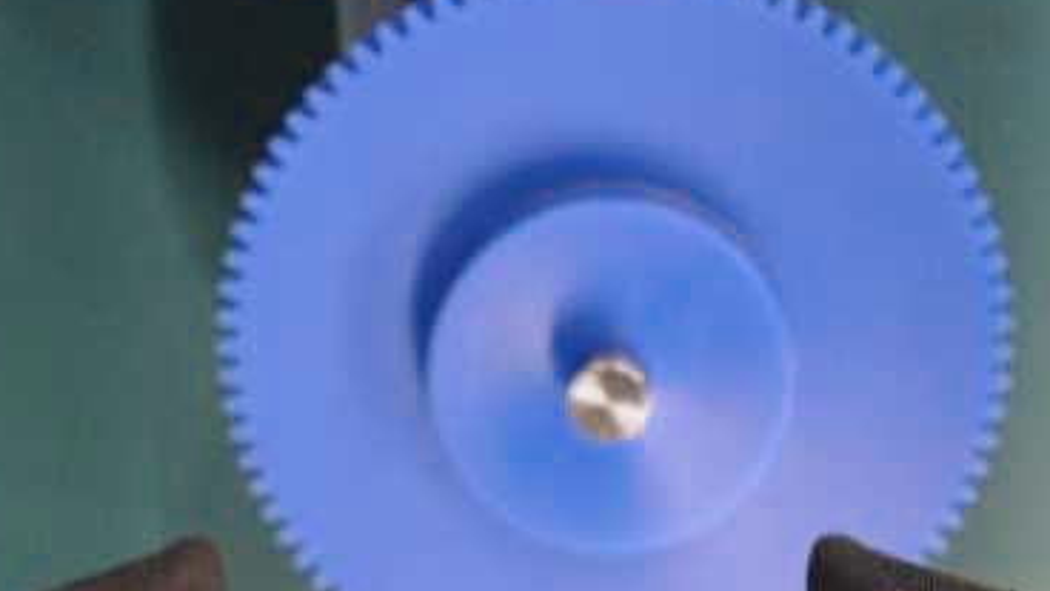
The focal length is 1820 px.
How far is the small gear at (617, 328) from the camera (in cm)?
28.5
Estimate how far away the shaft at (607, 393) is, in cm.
27.5
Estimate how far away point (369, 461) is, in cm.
29.2
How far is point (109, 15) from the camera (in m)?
0.33
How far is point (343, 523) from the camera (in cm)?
29.6
